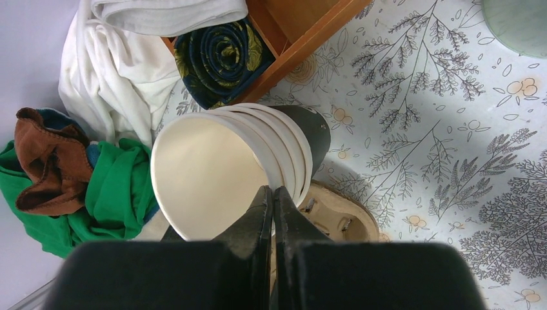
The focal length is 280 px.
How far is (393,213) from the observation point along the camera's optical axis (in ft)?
0.948

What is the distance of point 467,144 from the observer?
0.238m

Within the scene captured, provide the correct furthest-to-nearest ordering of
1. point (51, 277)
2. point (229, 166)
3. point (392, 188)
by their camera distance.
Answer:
point (51, 277), point (392, 188), point (229, 166)

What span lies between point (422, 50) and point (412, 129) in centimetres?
6.7

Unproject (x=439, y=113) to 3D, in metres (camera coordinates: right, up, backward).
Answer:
(0.141, 0.039, -0.239)

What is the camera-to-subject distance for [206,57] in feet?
0.879

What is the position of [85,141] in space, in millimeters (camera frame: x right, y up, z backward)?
(-251, 22, -363)

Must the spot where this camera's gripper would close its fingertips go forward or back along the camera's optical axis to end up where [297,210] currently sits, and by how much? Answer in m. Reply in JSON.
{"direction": "back", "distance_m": 0.042}

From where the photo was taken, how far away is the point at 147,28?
10.10 inches

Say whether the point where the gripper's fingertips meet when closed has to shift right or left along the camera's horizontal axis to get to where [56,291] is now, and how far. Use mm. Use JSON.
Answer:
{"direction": "left", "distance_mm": 24}

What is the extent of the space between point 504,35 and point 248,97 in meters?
0.205

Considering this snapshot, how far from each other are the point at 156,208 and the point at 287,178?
0.321m

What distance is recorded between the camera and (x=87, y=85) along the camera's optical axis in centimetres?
33.4

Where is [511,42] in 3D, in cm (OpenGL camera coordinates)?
(17.1, 8.4, -20.1)

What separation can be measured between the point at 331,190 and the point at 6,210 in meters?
0.548

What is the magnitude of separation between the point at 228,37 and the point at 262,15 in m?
0.038

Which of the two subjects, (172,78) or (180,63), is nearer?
(180,63)

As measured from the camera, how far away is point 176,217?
0.593 feet

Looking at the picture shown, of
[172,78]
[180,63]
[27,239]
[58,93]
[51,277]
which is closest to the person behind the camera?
[180,63]

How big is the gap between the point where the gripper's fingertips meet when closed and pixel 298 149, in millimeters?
38

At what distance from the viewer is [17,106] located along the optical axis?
0.363 m

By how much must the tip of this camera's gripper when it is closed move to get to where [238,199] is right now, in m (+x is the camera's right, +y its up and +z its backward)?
(-0.027, -0.012, -0.056)

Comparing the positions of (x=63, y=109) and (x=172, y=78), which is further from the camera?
(x=63, y=109)

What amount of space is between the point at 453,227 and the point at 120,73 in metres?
0.389

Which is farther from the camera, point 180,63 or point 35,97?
point 35,97

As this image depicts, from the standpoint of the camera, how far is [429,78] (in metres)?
0.234

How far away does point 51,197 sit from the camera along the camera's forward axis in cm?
36.1
